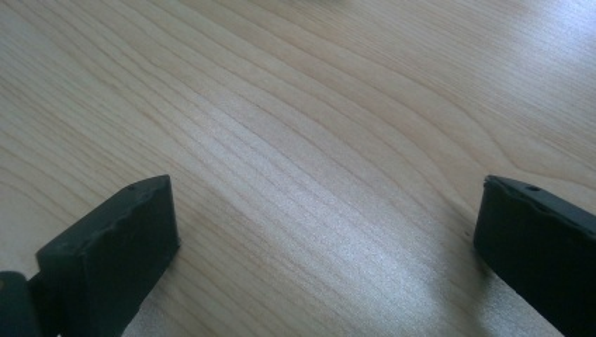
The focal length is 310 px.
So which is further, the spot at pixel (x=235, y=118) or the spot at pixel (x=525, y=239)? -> the spot at pixel (x=235, y=118)
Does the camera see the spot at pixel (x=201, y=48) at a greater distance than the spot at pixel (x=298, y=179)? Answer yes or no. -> yes
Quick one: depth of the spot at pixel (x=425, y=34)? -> 13.7 cm
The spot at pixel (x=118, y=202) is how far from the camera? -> 6.6 cm
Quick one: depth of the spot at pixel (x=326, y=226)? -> 9.9 cm
